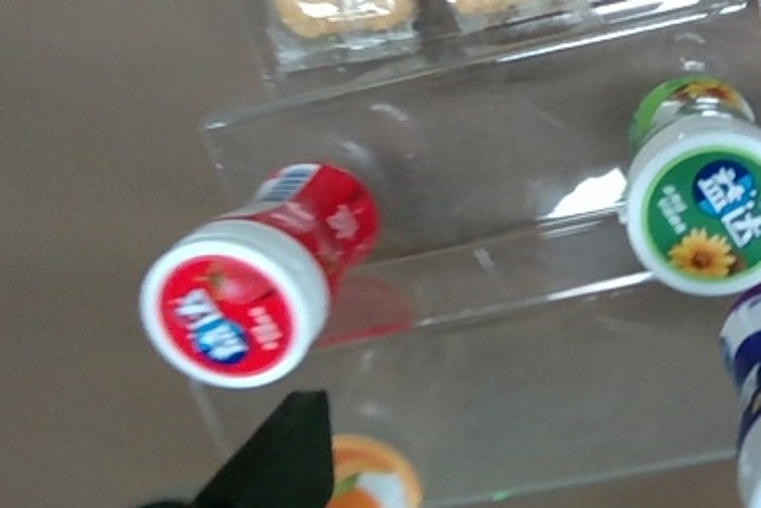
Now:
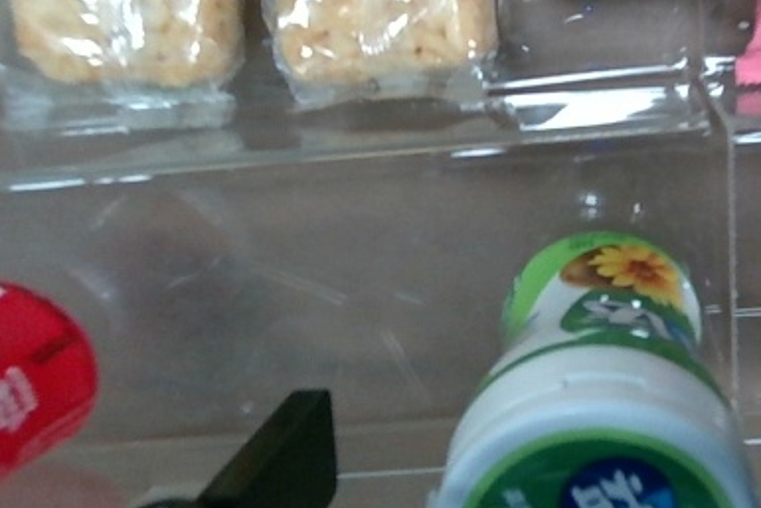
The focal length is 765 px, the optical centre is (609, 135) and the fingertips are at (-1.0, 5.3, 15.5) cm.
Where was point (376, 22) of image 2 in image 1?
out of view
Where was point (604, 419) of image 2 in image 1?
[710, 142]
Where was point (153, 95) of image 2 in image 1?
[369, 38]
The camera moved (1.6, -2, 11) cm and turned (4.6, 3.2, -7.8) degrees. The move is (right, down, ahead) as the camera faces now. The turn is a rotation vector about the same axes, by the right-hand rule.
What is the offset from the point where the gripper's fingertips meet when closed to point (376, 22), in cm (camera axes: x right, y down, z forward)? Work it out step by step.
Match in image 1: out of view, so can't triangulate
Estimated depth ≈ 22.1 cm
Right of the camera = (x - centre x) * depth / focal length = (376 - 609) * 22.1 / 765 = -6.7 cm
Down from the camera = (y - centre y) * depth / focal length = (22 - 135) * 22.1 / 765 = -3.3 cm
From the fingertips = (right, down, depth) - fingertips = (-6.7, -3.3, 22.1) - (-1.0, 5.3, 15.5) = (-5.7, -8.6, 6.6) cm
Between the fingers? no
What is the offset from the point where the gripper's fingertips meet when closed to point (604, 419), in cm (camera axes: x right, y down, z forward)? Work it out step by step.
Match in image 1: (710, 142)
Lens distortion: small
Corrected for the turn = (710, 142) rotated by (-4.6, -3.2, 7.8) degrees = (661, 214)
Parallax in y = 214 - 419 = -205 px
Pixels from centre = 214 - 135 = 79 px
Depth = (focal length * move down - pixels from centre * move ahead) / parallax = (765 * (-2) - 79 * 11) / (-205) = (-1530 - 869) / (-205) = -2399 / (-205) = 11.7 cm
Right of the camera = (x - centre x) * depth / focal length = (604 - 609) * 11.7 / 765 = -0.1 cm
Down from the camera = (y - centre y) * depth / focal length = (419 - 135) * 11.7 / 765 = 4.3 cm
From the fingertips = (right, down, depth) - fingertips = (-0.1, 4.3, 11.7) - (-1.0, 5.3, 15.5) = (0.9, -1.0, -3.8) cm
Between the fingers? maybe
